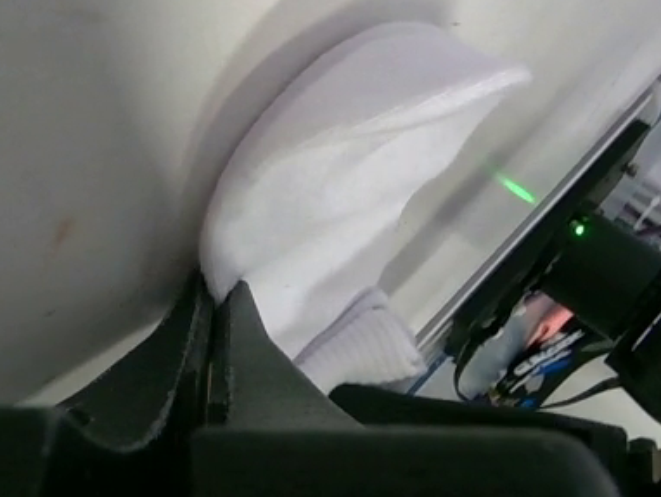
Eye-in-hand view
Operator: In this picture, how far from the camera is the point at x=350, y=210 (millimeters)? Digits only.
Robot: 166
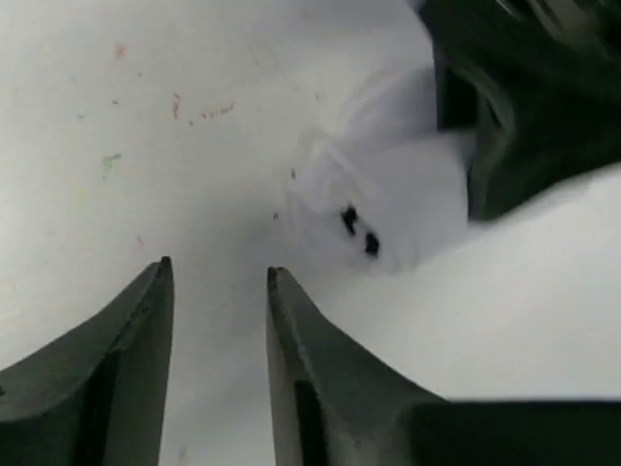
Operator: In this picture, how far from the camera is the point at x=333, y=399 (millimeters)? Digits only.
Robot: 75
